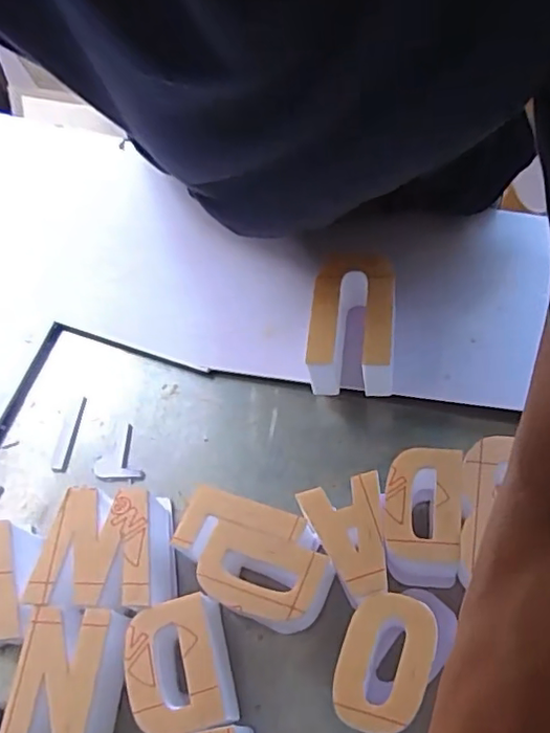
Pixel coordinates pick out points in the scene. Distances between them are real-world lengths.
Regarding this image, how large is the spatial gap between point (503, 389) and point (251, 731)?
1.150ft

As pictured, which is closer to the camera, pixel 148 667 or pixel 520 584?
pixel 520 584

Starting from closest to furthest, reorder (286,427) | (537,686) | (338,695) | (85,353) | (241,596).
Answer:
(537,686) < (338,695) < (241,596) < (286,427) < (85,353)

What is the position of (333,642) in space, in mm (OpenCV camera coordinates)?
(41, 197, 400)

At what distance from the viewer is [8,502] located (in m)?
0.51

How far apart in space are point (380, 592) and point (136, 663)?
16.0 centimetres

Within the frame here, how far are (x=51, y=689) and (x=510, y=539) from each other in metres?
0.32

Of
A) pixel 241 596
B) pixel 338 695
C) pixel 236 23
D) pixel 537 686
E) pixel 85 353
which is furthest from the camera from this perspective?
pixel 85 353

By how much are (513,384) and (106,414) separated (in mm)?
350

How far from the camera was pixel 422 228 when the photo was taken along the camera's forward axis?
0.59m

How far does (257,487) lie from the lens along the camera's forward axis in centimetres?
47.4

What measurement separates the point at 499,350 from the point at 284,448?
0.708 ft

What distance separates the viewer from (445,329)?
56.8cm

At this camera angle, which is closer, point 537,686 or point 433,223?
point 537,686

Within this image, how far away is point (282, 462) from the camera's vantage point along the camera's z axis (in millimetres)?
480

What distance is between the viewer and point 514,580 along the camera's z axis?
0.646 feet

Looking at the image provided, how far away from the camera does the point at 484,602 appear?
20.5cm

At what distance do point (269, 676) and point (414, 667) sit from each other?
0.11 metres

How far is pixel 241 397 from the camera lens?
1.705 feet

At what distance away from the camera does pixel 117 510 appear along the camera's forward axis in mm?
434

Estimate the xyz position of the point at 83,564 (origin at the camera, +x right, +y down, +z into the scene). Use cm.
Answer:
(-12.6, 13.8, 41.8)

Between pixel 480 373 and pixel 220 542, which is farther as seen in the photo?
pixel 480 373

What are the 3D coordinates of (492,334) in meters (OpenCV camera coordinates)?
(0.199, -0.025, 0.541)
